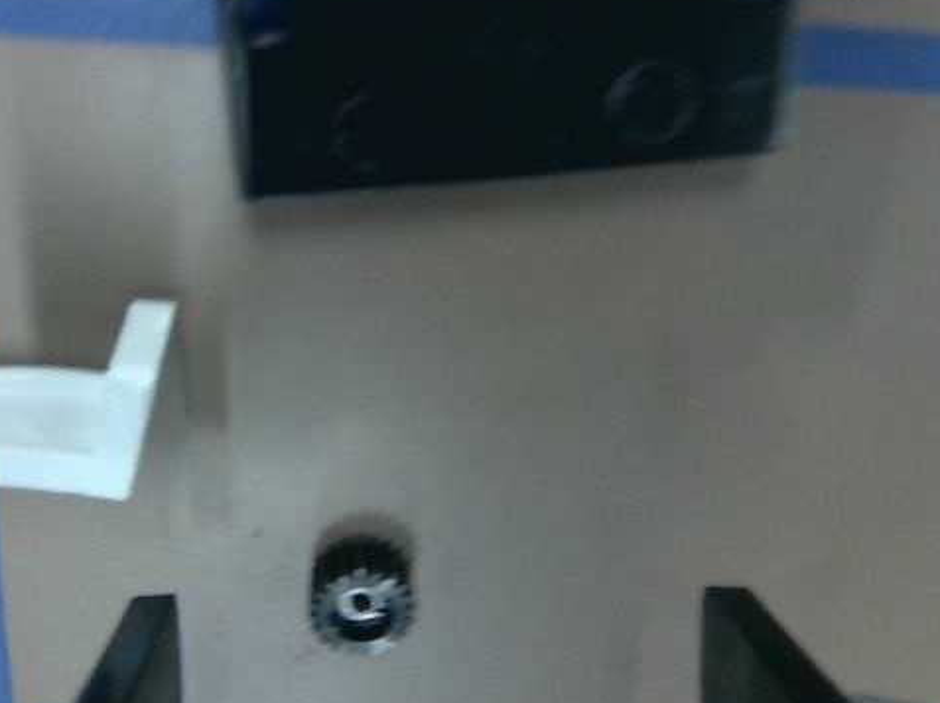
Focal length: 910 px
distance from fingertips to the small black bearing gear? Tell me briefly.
2.5 centimeters from the fingertips.
